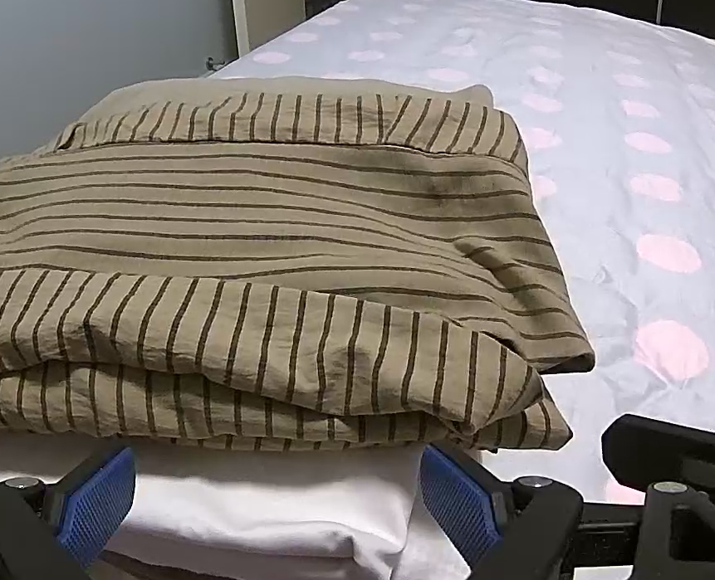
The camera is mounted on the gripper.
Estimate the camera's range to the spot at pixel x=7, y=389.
Estimated at 21.1 centimeters.
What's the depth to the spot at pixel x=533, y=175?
Somewhere near 67.6 centimeters.
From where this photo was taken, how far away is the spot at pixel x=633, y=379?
It's about 43.3 centimeters away.
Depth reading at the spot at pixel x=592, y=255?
55.6 centimeters, roughly.
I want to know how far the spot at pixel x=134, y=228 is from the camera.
Somewhere near 24.6 centimeters.
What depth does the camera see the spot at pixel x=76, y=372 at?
21.3 centimeters, roughly.
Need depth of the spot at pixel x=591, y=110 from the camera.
84.1 centimeters, roughly.
